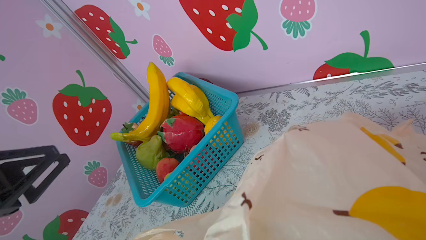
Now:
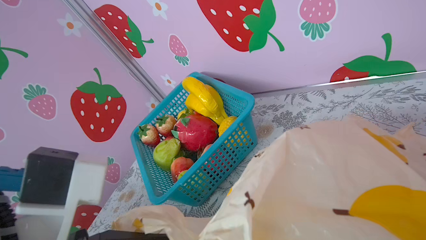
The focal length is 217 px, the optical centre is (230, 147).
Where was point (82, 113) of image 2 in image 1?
[65, 116]
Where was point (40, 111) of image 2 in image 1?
[20, 116]
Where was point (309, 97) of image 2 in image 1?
[293, 94]
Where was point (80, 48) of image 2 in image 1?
[61, 50]
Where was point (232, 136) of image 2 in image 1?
[217, 135]
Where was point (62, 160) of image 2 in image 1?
moved
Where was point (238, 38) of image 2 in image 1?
[222, 37]
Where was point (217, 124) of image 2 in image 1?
[203, 124]
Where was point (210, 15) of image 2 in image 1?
[192, 15]
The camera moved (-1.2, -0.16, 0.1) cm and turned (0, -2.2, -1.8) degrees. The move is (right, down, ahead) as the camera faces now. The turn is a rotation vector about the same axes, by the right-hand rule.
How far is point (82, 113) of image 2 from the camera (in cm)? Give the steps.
Match in image 1: (65, 116)
Lens distortion: small
Corrected for the turn = (65, 116) rotated by (0, 2.2, 1.8) degrees = (79, 112)
Parallax in x = 79 - 82 = -3 px, too small to triangulate
Estimated depth ~ 70.1 cm
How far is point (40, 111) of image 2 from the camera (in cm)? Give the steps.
Match in image 1: (20, 116)
Lens distortion: small
Corrected for the turn = (20, 116) rotated by (0, 2.2, 1.8) degrees = (37, 111)
Parallax in x = 37 - 40 = -3 px, too small to triangulate
Estimated depth ~ 62.6 cm
